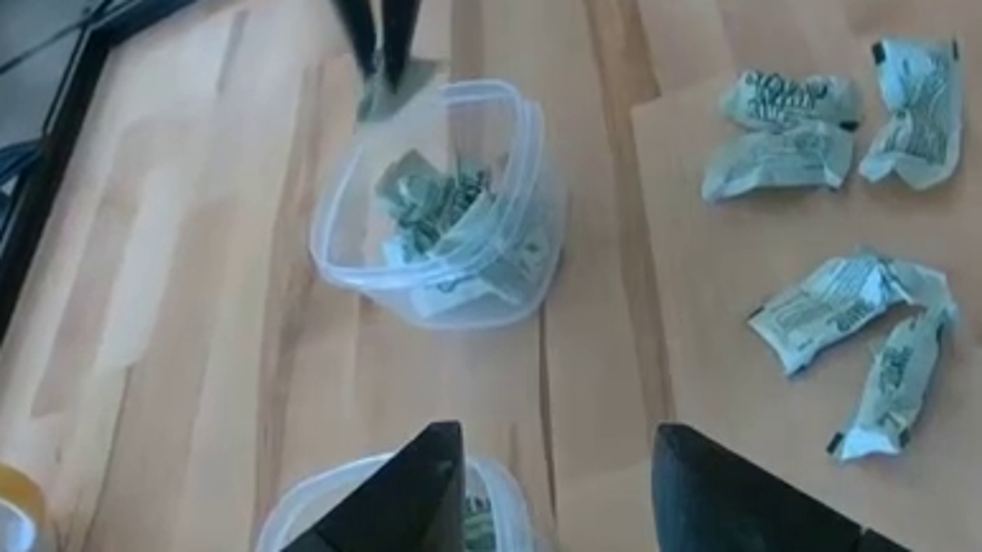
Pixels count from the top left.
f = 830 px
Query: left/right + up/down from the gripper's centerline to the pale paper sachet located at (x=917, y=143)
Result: Right by 123 mm, up by 19 mm.
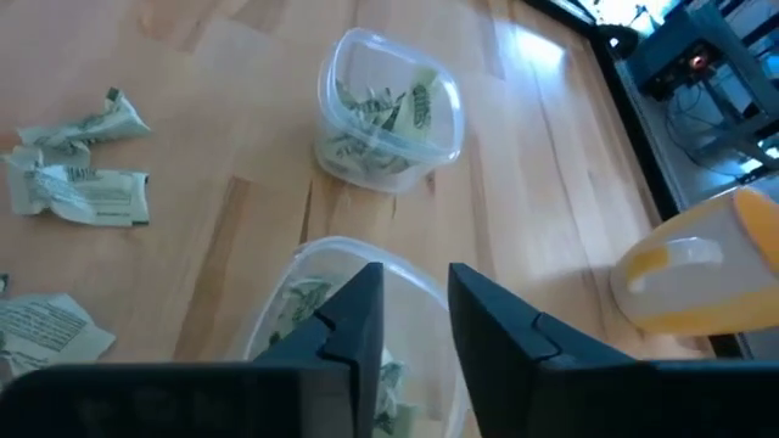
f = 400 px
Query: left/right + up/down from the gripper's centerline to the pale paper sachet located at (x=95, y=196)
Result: Left by 142 mm, up by 2 mm.
